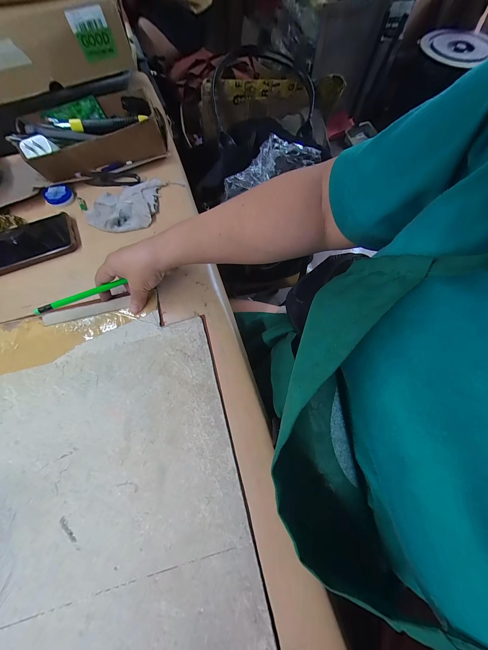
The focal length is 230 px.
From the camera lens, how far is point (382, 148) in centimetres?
18.2

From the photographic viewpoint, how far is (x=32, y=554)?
228mm

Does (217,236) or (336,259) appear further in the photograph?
(336,259)

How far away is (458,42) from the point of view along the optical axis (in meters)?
1.33

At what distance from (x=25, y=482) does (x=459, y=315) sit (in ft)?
1.33

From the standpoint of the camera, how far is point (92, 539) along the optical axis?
9.13 inches

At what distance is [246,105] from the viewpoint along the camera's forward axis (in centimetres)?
55.4

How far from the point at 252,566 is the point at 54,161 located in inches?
23.94

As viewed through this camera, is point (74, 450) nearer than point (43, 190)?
Yes

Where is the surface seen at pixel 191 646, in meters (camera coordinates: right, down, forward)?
(-0.046, 0.281, 0.204)

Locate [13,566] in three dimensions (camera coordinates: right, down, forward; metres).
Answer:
(-0.222, 0.233, 0.224)

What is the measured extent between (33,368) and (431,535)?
40.3cm

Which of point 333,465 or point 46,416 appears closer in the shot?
point 333,465

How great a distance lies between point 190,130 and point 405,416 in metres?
1.14

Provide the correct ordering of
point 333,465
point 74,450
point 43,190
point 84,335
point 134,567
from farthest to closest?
point 43,190 > point 84,335 > point 74,450 > point 134,567 > point 333,465

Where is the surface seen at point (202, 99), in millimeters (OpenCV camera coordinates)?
(-96, -518, 536)

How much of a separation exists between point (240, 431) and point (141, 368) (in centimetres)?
14.5

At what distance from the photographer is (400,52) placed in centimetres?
163.5

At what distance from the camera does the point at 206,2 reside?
101.3 cm

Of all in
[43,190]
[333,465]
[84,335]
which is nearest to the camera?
[333,465]

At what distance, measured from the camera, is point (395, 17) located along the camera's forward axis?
1.32 meters

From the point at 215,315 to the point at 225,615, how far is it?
29.8cm

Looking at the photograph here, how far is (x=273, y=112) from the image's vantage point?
585 mm
